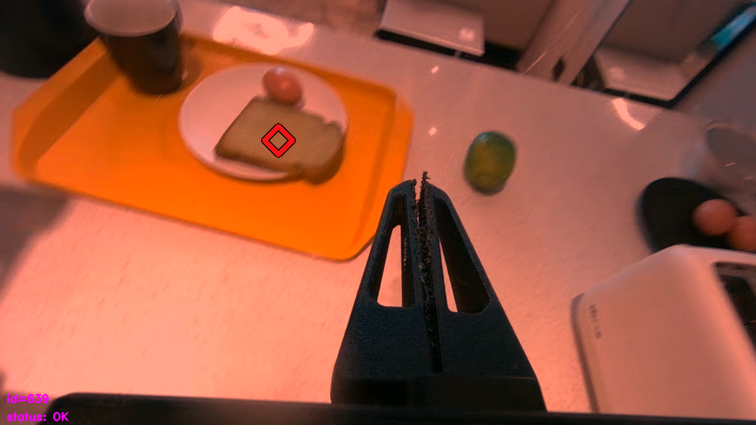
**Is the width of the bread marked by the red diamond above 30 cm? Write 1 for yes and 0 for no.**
0

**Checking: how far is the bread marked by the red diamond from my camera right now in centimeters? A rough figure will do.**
Around 45 cm

